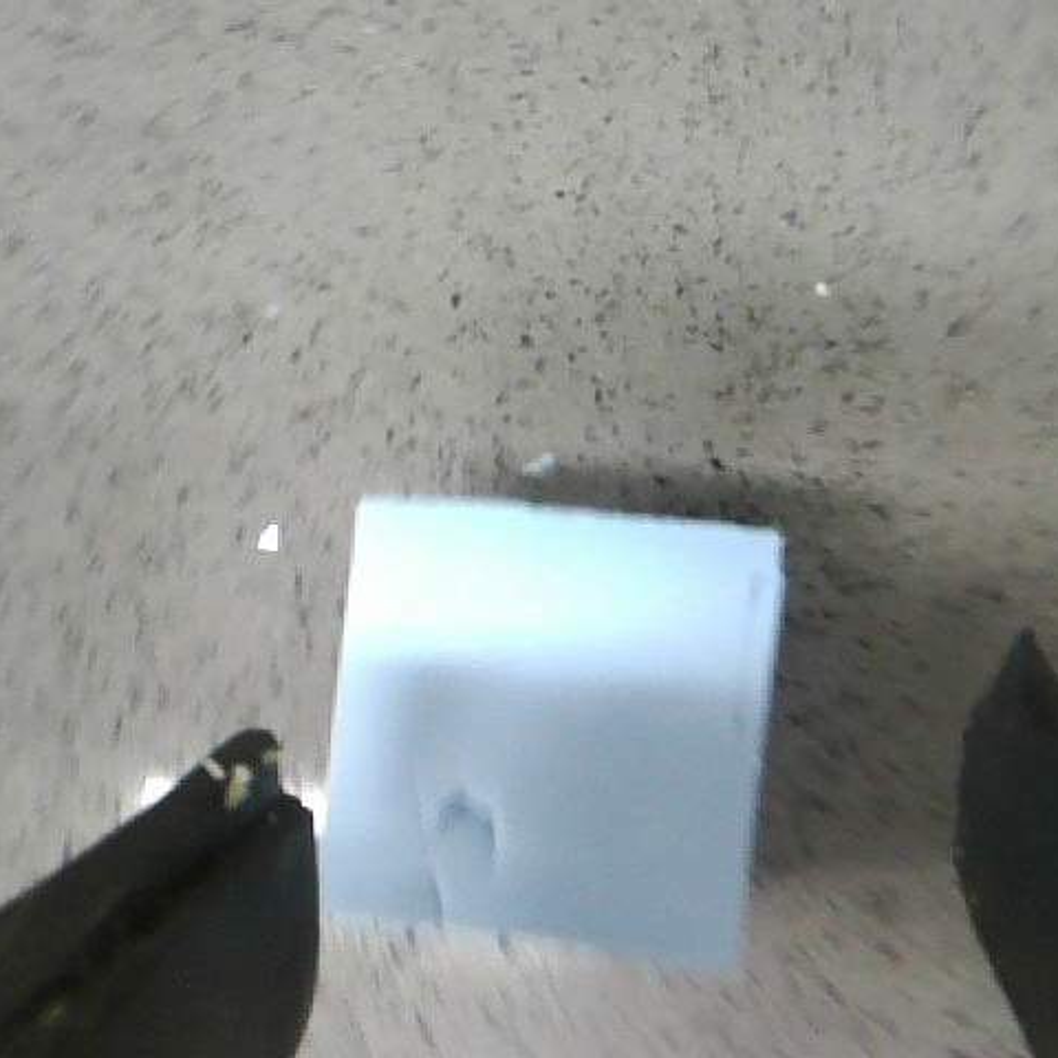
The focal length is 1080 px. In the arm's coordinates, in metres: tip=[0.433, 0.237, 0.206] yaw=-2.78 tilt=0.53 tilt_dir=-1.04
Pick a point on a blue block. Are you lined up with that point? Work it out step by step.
Blue block: pixel (556, 671)
Going straight down, the gripper lands at: (653, 777)
Offset right in the picture ≈ -0.013 m
Offset up in the picture ≈ 0.014 m
Picture right, in the arm's axes = (cos(yaw), sin(yaw)) = (cos(-2.78), sin(-2.78)) = (-0.935, -0.354)
Picture up, in the arm's axes = (-sin(yaw), cos(yaw)) = (0.354, -0.935)
Move = offset right × picture right + offset up × picture up = -0.013 × (-0.935, -0.354) + 0.014 × (0.354, -0.935) = (0.017, -0.008) m
New position = tip + move = (0.433, 0.237) + (0.017, -0.008) = (0.450, 0.229) m
Length of the move = √(0.017² + (-0.008)²) = 0.019 m
Lined up (within 0.02 m)? 0.019 < 0.02, so yes
